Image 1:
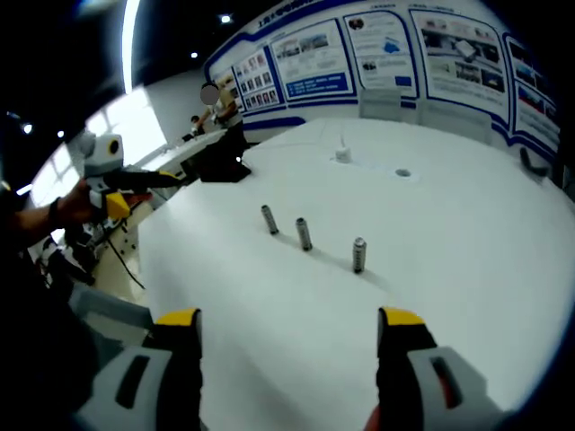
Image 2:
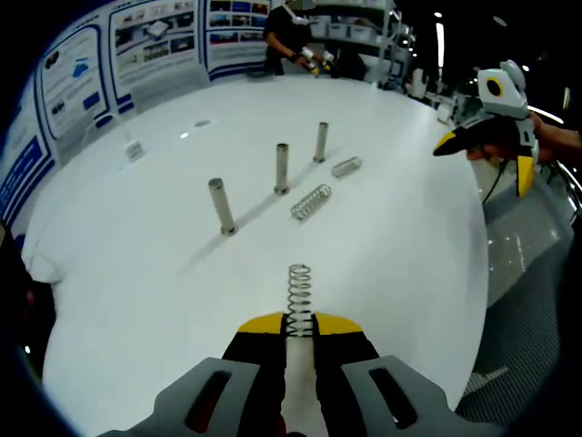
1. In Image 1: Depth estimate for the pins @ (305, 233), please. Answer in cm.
About 26.8 cm
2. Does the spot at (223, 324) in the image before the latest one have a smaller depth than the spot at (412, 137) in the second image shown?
Yes
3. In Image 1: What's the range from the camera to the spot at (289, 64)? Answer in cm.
About 193.2 cm
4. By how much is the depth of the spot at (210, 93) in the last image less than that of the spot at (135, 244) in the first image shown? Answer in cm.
136.8 cm
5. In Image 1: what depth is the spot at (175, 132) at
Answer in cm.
About 333.0 cm
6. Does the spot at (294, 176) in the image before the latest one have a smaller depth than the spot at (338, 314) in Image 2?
No
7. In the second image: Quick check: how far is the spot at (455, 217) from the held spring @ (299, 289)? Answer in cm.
About 25.3 cm
